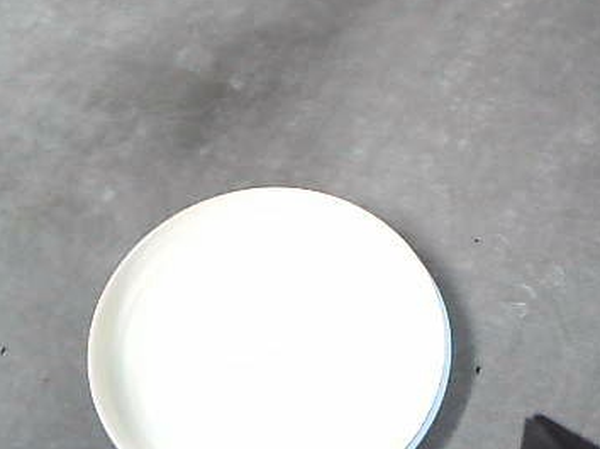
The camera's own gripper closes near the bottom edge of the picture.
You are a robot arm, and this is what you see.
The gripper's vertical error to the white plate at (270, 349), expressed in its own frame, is 5.6 in down.
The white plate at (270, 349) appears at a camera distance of 17.8 in.
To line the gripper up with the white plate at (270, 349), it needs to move 0.7 in right.
